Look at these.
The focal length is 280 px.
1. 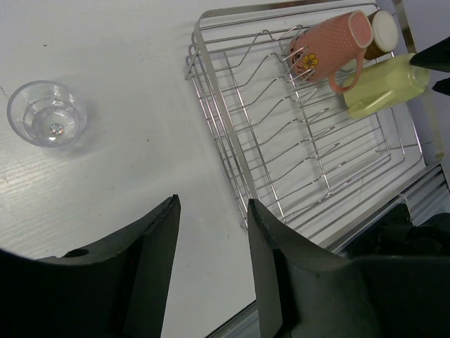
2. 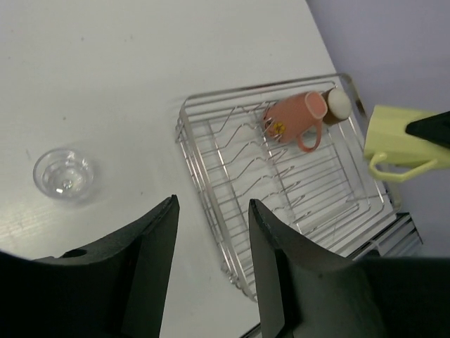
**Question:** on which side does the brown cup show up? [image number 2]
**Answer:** Right.

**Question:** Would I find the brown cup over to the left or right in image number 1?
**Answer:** Right.

